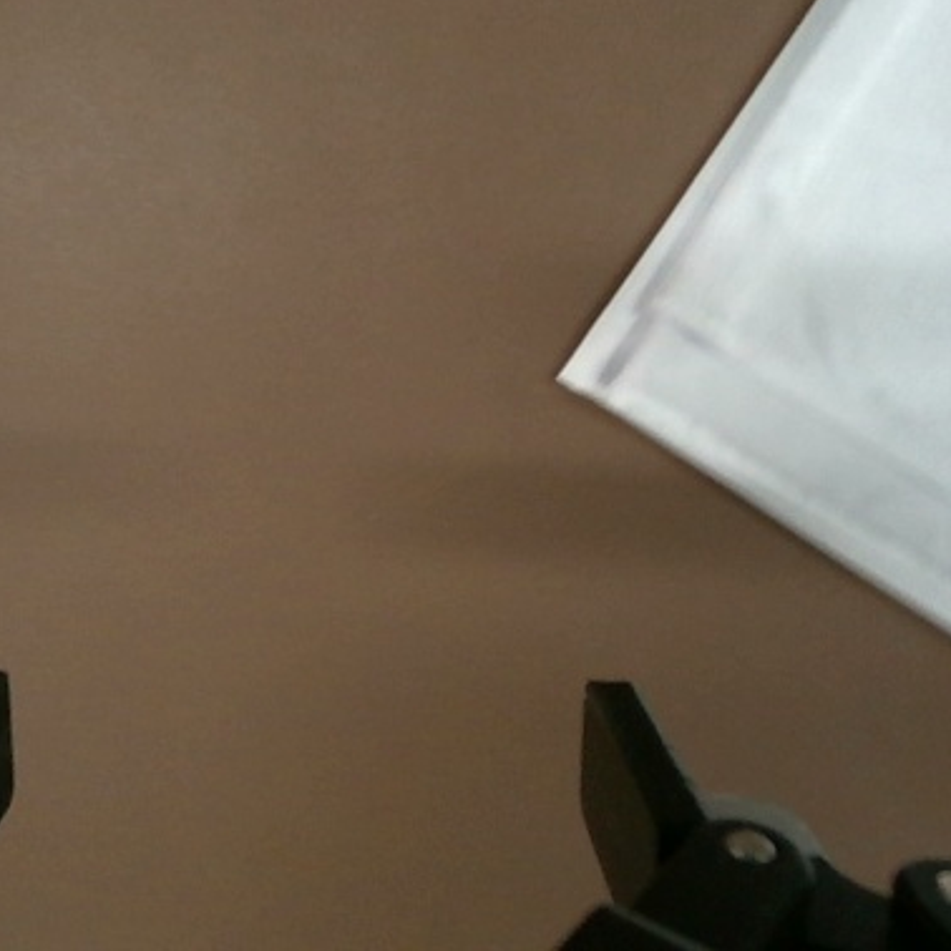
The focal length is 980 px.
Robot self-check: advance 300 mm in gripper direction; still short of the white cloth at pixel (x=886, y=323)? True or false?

False

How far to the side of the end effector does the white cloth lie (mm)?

204 mm right to line up with the white cloth.

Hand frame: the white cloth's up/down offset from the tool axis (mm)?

58 mm up in the wrist view.

